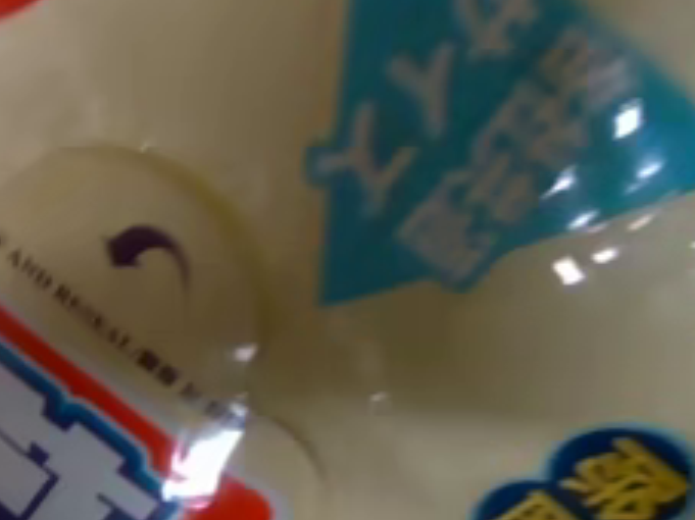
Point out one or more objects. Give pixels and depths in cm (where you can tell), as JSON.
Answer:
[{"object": "round clear sticker", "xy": [130, 258]}, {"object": "blue badge", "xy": [586, 506], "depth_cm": 8.1}, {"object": "cream packet", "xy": [543, 307], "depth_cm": 7.3}, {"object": "teal triangle", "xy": [506, 93], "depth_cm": 6.9}, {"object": "cream pouch", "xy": [543, 368], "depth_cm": 7.5}]

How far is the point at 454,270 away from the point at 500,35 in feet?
0.055

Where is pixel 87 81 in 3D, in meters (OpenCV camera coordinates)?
(-0.019, -0.013, 0.072)

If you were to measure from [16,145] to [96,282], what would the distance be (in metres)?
0.012

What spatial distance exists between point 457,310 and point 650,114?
0.062ft

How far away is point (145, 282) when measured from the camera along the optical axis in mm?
75

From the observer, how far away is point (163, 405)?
0.255 ft

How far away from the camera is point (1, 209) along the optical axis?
76mm

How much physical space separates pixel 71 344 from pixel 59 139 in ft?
0.053

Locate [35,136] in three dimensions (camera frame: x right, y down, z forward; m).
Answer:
(-0.023, -0.009, 0.074)

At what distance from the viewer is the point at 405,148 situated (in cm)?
7.0

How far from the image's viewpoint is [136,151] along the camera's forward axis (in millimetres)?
73

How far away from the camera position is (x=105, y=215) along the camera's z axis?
74mm

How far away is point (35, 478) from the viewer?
0.271ft

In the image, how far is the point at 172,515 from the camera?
0.082m
